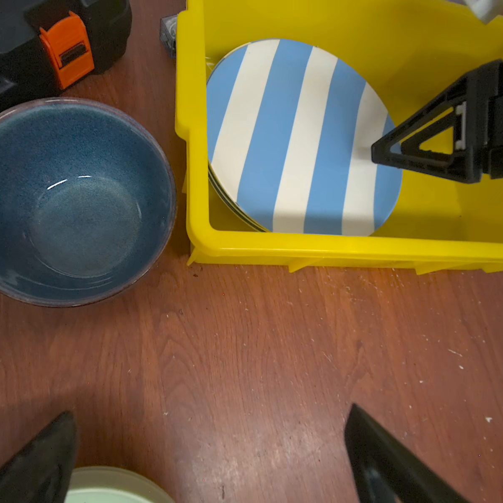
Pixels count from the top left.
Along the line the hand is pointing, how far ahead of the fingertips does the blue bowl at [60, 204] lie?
Something like 17.9 centimetres.
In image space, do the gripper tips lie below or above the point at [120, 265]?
The gripper tips appear below the point at [120, 265] in the image.
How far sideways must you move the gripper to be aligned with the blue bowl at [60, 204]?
Should be 12.8 centimetres to the left.
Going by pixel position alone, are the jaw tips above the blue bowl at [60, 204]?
No.
